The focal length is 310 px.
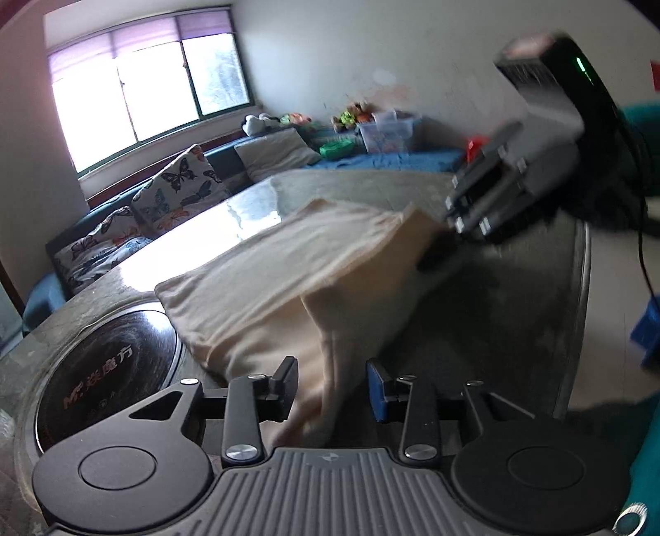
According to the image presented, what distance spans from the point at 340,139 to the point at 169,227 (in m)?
1.42

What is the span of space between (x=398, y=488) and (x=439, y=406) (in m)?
0.04

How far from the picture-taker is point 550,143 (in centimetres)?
15.2

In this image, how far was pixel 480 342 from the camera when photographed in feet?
0.61

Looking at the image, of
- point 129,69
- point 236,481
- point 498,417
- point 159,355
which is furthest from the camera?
point 129,69

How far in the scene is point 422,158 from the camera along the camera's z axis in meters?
1.70

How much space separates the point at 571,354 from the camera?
15.2 centimetres

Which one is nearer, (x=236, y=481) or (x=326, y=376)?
(x=236, y=481)

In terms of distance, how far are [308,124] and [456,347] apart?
8.606 feet

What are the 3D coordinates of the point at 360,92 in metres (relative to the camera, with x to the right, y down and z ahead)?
(0.233, -1.528, 2.020)

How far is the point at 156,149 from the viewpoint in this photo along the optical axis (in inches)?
85.15

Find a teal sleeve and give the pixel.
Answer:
(643,473)

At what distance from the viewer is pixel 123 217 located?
1.51 metres

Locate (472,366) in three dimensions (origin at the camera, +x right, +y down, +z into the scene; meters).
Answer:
(0.089, 0.048, 0.172)

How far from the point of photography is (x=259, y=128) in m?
2.18

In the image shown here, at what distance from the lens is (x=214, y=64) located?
230.3 centimetres

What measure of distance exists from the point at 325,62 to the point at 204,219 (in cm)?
225.3

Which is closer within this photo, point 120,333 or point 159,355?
point 159,355
